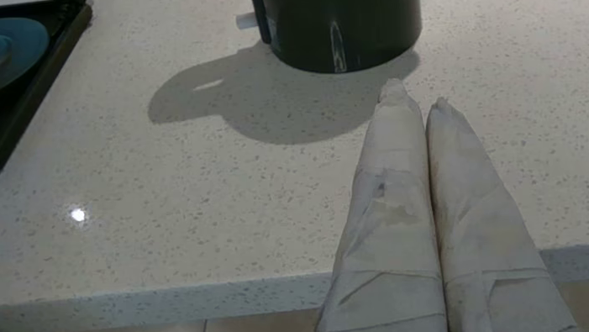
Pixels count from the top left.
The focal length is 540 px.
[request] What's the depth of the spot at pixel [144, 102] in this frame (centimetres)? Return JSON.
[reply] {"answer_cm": 46.7}
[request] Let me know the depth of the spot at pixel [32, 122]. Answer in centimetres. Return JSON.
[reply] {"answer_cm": 47.5}
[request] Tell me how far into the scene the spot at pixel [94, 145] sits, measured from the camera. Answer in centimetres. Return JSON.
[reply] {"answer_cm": 43.7}
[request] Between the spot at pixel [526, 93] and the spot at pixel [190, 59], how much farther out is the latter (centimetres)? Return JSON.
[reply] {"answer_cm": 11.6}
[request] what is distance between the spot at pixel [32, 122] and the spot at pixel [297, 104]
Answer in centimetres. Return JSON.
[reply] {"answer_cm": 22.0}
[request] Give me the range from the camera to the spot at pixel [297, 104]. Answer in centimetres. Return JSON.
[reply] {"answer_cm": 42.6}
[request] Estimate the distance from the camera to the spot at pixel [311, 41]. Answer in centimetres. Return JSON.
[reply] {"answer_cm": 43.1}
